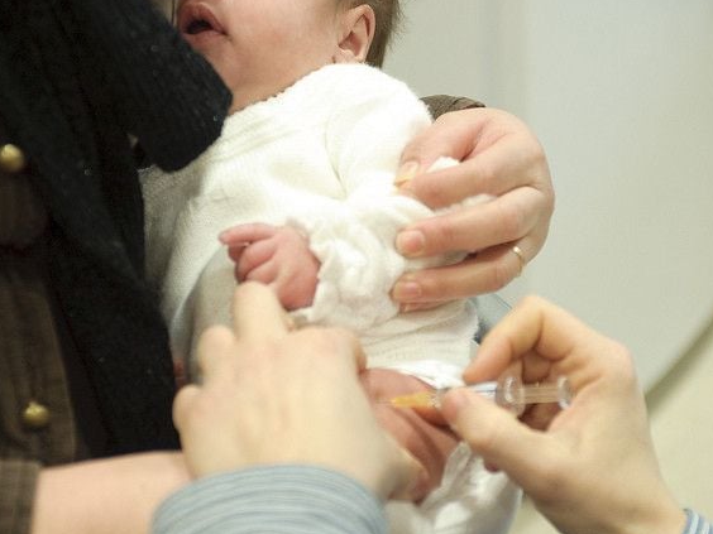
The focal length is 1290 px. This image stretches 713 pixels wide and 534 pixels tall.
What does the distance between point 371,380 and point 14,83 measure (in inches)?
12.3

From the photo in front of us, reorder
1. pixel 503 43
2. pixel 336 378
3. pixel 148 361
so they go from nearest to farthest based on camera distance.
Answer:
pixel 336 378
pixel 148 361
pixel 503 43

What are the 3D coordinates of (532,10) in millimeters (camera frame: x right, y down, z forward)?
(221, -321, 1594)

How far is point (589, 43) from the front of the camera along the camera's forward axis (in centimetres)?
171

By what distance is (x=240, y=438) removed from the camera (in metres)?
0.69

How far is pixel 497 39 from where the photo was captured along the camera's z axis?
163 centimetres

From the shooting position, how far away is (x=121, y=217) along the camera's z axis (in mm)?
845

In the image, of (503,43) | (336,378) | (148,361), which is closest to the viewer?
(336,378)

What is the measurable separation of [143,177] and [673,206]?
1245 millimetres

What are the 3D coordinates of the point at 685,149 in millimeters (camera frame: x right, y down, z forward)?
(530, -189, 2050)

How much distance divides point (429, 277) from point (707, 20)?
4.06 feet

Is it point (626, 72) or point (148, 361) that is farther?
point (626, 72)

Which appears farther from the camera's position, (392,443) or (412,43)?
(412,43)

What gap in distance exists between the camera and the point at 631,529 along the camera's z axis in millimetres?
829

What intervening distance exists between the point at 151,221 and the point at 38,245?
0.68 feet

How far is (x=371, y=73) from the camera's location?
1.05m

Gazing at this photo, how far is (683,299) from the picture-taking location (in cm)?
217

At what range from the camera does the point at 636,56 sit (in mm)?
1825

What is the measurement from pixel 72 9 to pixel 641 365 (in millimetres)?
1531

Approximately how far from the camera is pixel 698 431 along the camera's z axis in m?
2.14

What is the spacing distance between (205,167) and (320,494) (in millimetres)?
416

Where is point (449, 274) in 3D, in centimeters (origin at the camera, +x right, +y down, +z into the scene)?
(7, 1, 94)

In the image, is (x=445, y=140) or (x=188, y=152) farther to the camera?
(x=445, y=140)
